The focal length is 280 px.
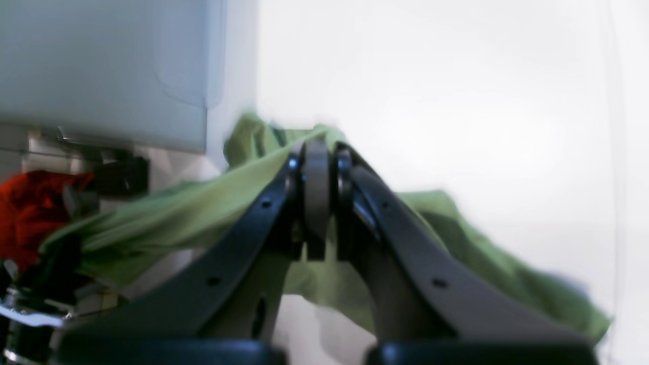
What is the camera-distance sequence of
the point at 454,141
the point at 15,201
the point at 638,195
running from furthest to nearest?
the point at 15,201
the point at 454,141
the point at 638,195

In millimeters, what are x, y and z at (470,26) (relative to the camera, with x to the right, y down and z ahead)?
(144, -156, 275)

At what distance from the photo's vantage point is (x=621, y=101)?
0.207m

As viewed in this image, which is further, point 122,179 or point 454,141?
point 122,179

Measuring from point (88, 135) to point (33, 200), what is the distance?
111.4 centimetres

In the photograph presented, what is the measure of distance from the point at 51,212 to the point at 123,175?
727 mm

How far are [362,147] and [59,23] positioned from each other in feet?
1.676

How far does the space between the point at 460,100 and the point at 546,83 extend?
0.228 feet

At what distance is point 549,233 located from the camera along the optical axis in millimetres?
233

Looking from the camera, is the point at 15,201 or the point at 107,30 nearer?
the point at 107,30

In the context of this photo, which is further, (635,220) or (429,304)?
(635,220)

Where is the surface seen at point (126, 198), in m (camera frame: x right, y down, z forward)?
(-0.582, 0.047, 0.809)

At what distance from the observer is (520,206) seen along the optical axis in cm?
24.6

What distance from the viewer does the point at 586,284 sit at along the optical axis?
217 mm

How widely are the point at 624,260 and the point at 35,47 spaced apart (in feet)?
2.424

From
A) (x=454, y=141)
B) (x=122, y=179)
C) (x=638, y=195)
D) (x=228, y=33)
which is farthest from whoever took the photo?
(x=122, y=179)

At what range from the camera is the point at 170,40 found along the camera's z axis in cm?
54.0

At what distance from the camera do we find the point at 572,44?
0.226m

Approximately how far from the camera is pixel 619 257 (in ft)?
0.677

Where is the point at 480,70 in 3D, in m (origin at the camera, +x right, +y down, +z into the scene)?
(0.151, -0.110, 0.270)

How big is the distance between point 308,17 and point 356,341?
454mm

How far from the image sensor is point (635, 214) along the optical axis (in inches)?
7.95

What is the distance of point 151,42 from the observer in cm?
51.7
